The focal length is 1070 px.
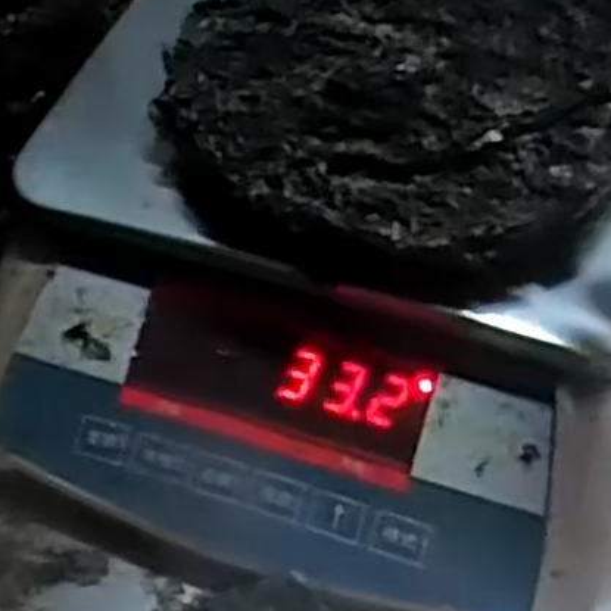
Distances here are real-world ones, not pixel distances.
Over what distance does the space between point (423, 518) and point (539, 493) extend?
1.94 inches

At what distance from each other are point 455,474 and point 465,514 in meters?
0.02

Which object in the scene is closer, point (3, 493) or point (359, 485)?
point (359, 485)

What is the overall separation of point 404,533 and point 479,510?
0.109 ft

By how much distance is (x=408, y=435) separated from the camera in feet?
1.49

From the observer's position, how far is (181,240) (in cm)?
47.6

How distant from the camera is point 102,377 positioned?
48.7 centimetres

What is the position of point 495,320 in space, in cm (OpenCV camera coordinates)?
(7.9, 0.6, 44.7)

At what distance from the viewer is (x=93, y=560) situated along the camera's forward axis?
486 millimetres

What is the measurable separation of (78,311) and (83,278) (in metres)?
0.01

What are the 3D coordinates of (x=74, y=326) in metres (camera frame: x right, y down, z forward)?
(-0.106, 0.010, 0.491)

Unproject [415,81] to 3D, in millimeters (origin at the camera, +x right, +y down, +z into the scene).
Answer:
(46, -93, 447)

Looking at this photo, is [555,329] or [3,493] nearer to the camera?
[555,329]

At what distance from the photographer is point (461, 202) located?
0.42m

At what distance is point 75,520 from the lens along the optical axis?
49.8 cm

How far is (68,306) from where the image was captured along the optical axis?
1.612 feet

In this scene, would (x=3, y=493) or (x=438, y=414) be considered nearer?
(x=438, y=414)

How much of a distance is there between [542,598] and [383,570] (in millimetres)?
66

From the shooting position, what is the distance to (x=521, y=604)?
440 millimetres

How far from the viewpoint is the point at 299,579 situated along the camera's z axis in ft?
1.49

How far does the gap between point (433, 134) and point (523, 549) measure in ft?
0.57
